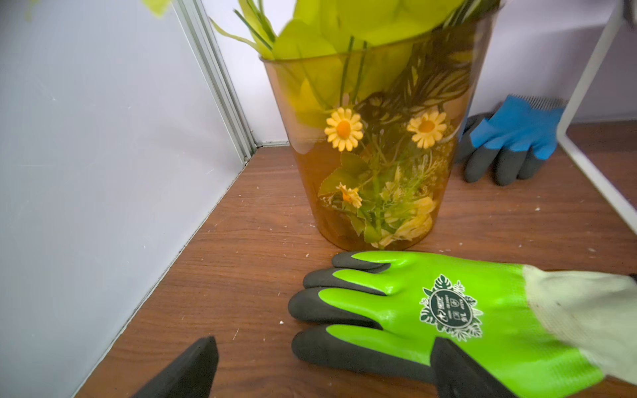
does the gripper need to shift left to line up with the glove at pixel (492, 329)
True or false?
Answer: false
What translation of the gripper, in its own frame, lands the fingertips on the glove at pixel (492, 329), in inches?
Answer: It's 4.6 inches right, 1.8 inches down and 1.5 inches forward in the gripper's frame.
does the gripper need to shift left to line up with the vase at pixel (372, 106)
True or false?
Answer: false
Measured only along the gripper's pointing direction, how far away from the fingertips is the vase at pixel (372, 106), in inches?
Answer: 3.3 inches in the pointing direction.
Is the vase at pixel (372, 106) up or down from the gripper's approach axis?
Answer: In the tool frame, the vertical direction toward the vase at pixel (372, 106) is up.
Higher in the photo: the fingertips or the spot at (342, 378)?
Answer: In the photo, the fingertips appear higher than the spot at (342, 378).
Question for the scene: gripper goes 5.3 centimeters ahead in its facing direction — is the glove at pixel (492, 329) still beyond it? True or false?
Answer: false
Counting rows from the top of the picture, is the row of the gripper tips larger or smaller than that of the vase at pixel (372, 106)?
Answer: The row number is larger for the gripper tips.
